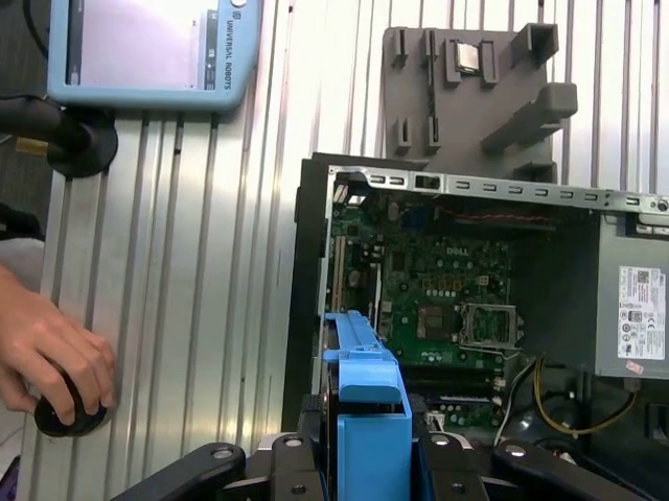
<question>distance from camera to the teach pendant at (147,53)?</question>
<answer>46 cm</answer>
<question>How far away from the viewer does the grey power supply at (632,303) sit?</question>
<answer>35 cm</answer>
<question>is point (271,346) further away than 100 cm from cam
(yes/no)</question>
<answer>no</answer>
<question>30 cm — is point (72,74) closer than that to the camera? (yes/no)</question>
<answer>no</answer>
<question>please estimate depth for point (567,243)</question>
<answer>40 cm</answer>
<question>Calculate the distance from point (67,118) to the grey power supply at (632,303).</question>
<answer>57 cm</answer>
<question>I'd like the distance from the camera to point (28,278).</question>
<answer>64 cm</answer>
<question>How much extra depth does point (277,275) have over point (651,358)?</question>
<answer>14 cm</answer>
